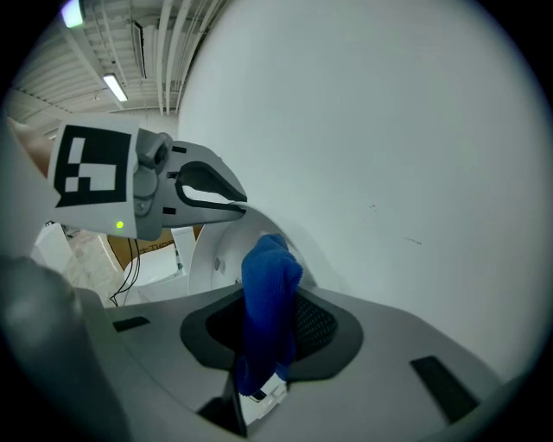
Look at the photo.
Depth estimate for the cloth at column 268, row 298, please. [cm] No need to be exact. 8 cm.
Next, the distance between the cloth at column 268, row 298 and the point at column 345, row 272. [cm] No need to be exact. 19 cm.
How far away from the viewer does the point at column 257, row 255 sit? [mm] 95 mm.
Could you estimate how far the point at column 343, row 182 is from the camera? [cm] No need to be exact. 19 cm.
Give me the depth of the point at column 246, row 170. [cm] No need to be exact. 38 cm.
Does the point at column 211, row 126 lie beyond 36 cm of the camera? Yes.
